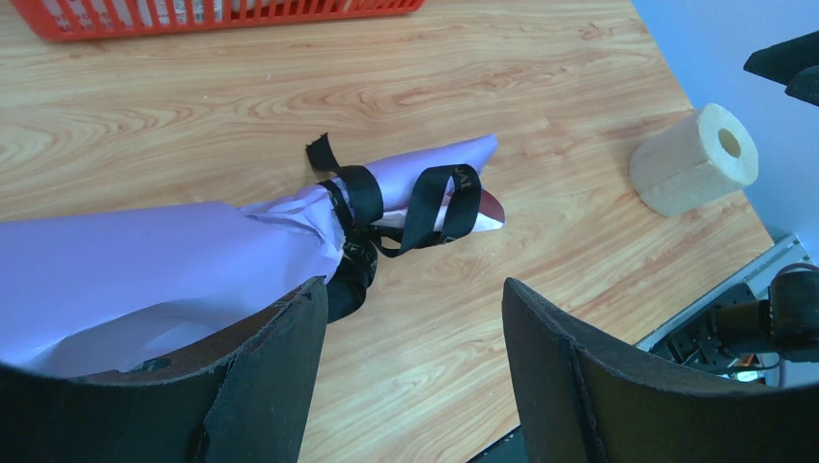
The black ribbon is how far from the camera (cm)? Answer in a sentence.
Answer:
The camera's distance to the black ribbon comes out to 32.7 cm.
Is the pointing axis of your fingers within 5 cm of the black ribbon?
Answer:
No.
